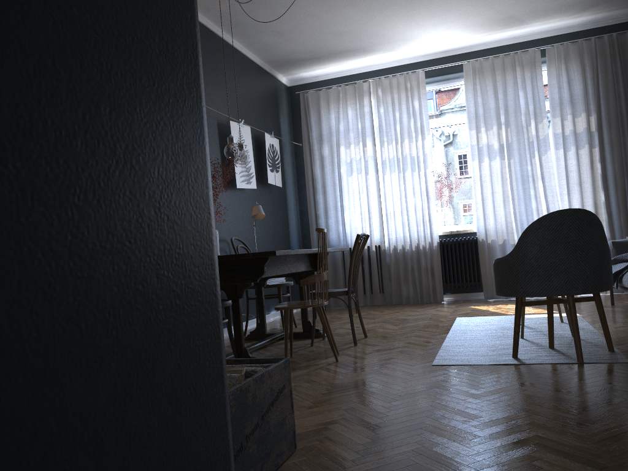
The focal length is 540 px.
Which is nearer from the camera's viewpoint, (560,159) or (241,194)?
(241,194)

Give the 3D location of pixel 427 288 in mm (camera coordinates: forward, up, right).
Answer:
(6480, -529, 1356)

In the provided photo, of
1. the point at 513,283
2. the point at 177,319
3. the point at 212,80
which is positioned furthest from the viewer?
the point at 212,80

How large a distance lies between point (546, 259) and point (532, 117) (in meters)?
3.78

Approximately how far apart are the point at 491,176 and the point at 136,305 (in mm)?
5767

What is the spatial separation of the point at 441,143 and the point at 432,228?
116 centimetres

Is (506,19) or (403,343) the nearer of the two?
(403,343)

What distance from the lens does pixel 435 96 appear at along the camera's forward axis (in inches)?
269

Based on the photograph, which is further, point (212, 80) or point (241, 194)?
point (241, 194)

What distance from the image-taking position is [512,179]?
6.13 m

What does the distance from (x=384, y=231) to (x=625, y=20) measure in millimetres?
3499

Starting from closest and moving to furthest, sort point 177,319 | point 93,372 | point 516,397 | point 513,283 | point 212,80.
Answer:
point 93,372 < point 177,319 < point 516,397 < point 513,283 < point 212,80

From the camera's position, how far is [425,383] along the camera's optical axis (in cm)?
269

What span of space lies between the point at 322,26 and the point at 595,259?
3.78m

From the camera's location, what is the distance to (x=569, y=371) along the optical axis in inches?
106

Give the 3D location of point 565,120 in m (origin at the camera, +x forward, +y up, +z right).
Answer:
(5.96, 1.35, 2.75)

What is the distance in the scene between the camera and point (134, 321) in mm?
1013

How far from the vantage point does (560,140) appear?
6.01m

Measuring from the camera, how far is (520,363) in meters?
2.94

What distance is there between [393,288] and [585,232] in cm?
381

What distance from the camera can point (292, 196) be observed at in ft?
23.1

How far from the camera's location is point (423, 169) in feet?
21.4

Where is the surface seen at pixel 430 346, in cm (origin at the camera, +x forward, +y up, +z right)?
(369, -69, 79)
